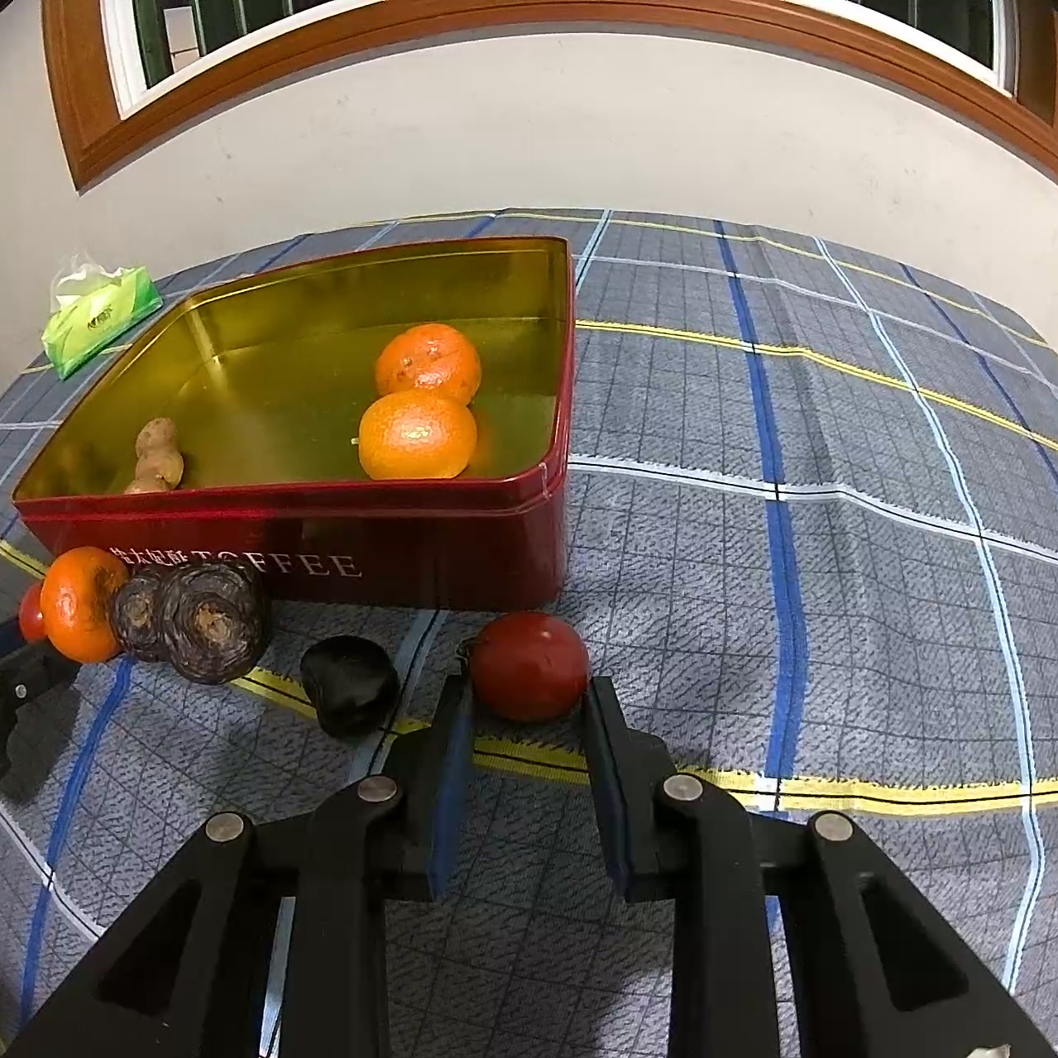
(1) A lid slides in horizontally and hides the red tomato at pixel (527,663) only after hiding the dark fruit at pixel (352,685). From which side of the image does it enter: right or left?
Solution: left
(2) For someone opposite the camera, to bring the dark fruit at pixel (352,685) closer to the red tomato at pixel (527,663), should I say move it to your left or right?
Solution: left
